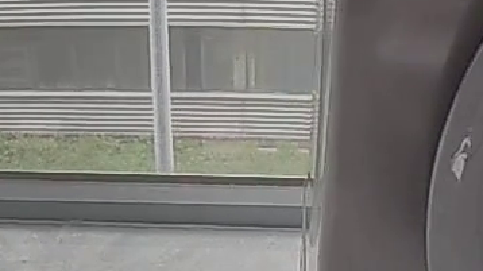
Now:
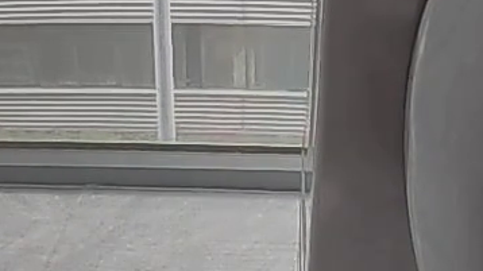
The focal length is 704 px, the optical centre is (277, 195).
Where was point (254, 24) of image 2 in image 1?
[255, 28]
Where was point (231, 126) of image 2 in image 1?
[227, 155]
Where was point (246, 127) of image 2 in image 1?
[244, 157]
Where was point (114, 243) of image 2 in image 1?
out of view
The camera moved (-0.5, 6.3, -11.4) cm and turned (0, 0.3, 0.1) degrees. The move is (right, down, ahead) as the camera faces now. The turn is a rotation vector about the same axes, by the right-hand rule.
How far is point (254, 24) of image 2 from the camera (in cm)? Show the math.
Match in image 1: (255, 28)
Lens distortion: small
Corrected for the turn = (255, 28) rotated by (0, -0.3, -0.1) degrees = (251, 28)
Parallax in y = 28 − 24 = 4 px, too small to triangulate
Estimated depth ≈ 126.3 cm
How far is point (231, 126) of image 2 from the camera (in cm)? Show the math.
Match in image 1: (227, 155)
Lens distortion: small
Corrected for the turn = (227, 155) rotated by (0, -0.3, -0.1) degrees = (223, 155)
Parallax in y = 155 − 126 = 29 px
Pixels from centre = 155 − 195 = -40 px
Depth = (focal length × move down − pixels from centre × move ahead) / parallax = (704 × 6.3 − (-40) × (-11.4)) / 29 = (4435.2 − 456) / 29 = 3979.2 / 29 = 137.2 cm
